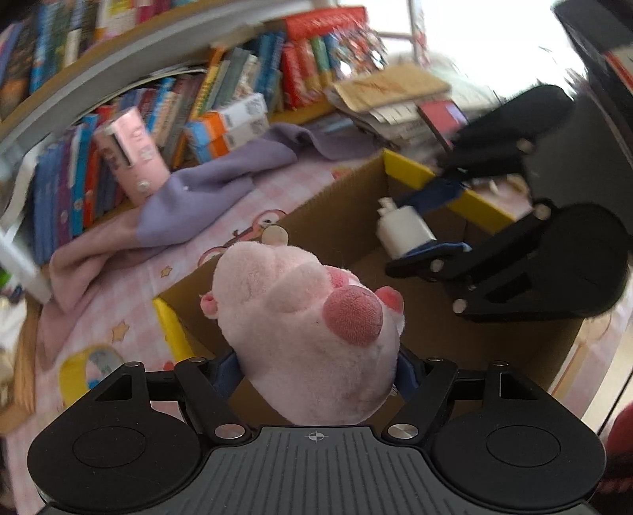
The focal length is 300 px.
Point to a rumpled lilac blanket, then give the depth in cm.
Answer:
[206, 194], 41.0 cm

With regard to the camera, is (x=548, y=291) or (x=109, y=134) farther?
(x=109, y=134)

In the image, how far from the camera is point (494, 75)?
0.728 metres

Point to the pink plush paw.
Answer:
(309,337)

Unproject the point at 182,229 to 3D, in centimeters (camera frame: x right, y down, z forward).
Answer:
(-19.9, -6.3, 39.7)

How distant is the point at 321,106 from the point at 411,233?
0.505m

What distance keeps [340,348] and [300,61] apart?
0.641 meters

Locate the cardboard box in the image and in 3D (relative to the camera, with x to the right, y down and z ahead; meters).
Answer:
[340, 198], at (0.020, -0.066, 0.256)

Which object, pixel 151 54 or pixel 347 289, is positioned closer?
pixel 347 289

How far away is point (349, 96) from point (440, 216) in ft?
1.020

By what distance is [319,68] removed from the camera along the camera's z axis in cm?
57.0

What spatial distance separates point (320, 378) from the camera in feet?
0.329

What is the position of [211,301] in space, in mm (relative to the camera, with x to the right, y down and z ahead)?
(-47, 12, 124)

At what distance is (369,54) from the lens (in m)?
0.506

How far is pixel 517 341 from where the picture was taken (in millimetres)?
204

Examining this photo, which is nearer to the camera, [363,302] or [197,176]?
[363,302]

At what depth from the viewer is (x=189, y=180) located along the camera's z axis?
40.5cm

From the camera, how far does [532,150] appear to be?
0.332ft

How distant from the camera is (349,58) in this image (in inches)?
19.15

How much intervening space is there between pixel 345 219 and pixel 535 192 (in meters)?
0.188

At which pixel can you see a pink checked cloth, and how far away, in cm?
[131, 317], 33.9 cm
